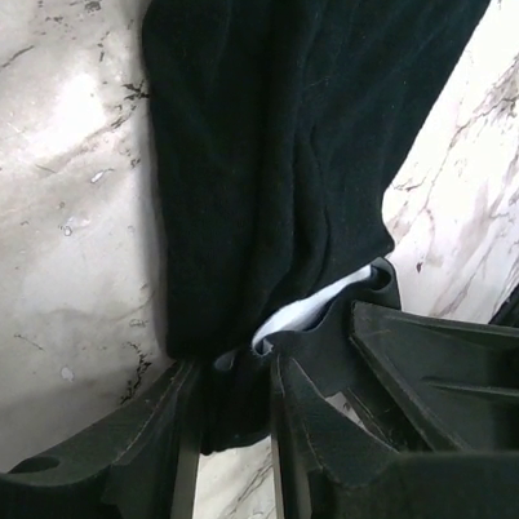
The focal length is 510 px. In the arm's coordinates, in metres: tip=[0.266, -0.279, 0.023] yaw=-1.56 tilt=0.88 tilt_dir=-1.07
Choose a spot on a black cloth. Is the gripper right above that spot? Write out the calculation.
Black cloth: at (295, 94)
Going straight down, the gripper lands at: (234, 368)
Error right in the picture: about 0.024 m
Error up in the picture: about 0.073 m
Picture right, in the arm's axes = (cos(yaw), sin(yaw)) = (cos(-1.56), sin(-1.56)) = (0.011, -1.000)
Picture up, in the arm's axes = (-sin(yaw), cos(yaw)) = (1.000, 0.011)
Move = error right * picture right + error up * picture up = 0.024 * (0.011, -1.000) + 0.073 * (1.000, 0.011) = (0.073, -0.023) m
Target = tip + move = (0.266, -0.279) + (0.073, -0.023) = (0.339, -0.302) m
Length of the move = sqrt(0.073^2 + (-0.023)^2) = 0.077 m
Lined up (within 0.02 m)? 0.077 >= 0.02, so no
